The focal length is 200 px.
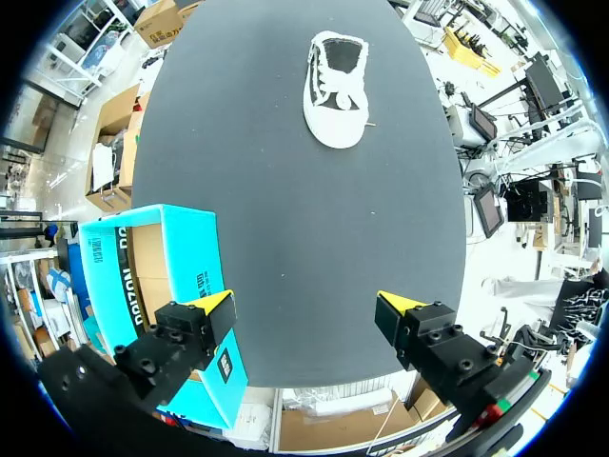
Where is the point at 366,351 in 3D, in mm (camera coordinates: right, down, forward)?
(117, 250, 321)

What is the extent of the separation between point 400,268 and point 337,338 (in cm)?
16.8

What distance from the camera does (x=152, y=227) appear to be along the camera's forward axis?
0.985 feet

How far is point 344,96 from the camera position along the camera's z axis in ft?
0.801

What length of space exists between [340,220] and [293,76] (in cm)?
28.7

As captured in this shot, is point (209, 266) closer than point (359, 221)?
Yes

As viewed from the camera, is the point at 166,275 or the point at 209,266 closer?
the point at 209,266

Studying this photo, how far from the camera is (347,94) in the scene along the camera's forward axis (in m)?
0.243

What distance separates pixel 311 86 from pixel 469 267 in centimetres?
161.2

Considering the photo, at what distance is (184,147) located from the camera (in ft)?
1.000

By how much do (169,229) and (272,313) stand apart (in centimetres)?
21.8

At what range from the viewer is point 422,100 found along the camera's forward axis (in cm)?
32.2

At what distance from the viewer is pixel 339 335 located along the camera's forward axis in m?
0.318

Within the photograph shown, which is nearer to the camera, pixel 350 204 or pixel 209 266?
pixel 209 266

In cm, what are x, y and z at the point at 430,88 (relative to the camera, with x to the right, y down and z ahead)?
(29.0, -31.7, 32.3)

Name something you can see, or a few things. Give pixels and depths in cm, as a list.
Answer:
- sneaker [335,88]: 24.0 cm
- shoebox [153,276]: 30.0 cm

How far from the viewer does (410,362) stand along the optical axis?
0.063 metres

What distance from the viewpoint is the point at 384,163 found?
12.55 inches
